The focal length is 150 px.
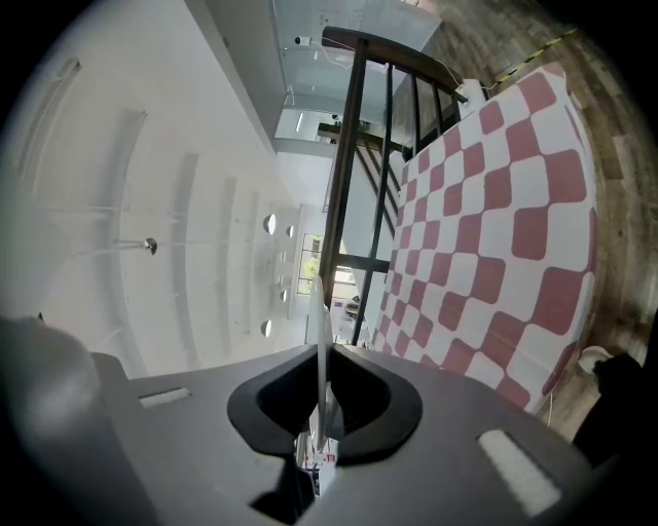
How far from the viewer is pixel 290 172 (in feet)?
11.378

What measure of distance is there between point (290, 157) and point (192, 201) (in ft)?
7.102

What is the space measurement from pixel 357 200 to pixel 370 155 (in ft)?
2.597

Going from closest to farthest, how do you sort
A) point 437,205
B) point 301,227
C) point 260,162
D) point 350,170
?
point 437,205
point 350,170
point 260,162
point 301,227

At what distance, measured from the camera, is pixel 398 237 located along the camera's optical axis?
1.922ft

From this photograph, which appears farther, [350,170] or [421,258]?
[350,170]

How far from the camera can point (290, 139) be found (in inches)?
106.27

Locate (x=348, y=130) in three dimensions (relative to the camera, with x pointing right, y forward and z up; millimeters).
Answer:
(86, 605, 642)

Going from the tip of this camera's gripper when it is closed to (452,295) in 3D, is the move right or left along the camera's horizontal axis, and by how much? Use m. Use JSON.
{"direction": "right", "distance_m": 0.291}

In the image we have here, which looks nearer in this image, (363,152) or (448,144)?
(448,144)

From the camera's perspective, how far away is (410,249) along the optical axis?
1.634 feet

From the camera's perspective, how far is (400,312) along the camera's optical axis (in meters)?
0.506

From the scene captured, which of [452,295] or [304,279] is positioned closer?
[452,295]

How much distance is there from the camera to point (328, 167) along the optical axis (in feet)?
10.518

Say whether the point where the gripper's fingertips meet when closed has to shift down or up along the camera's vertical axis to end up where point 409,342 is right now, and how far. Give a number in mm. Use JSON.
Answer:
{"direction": "down", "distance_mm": 189}

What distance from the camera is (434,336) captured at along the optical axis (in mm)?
334

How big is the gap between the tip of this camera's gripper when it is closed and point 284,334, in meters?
6.891

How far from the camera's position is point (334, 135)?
185.2 centimetres

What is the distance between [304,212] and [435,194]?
5.976m

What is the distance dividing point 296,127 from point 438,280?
449.3 centimetres

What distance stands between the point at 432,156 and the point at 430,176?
0.229ft

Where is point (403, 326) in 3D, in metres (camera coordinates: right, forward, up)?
(0.246, 0.473, -0.205)

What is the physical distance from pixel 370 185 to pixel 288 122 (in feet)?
9.878

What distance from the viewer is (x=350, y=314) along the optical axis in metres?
6.355

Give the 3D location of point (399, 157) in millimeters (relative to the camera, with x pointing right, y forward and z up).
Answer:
(1084, 2029, 1679)

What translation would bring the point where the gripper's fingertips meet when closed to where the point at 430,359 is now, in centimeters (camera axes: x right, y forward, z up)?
(26.6, 21.9, -19.1)

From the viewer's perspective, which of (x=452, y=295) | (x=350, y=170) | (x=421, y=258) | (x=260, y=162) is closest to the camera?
(x=452, y=295)
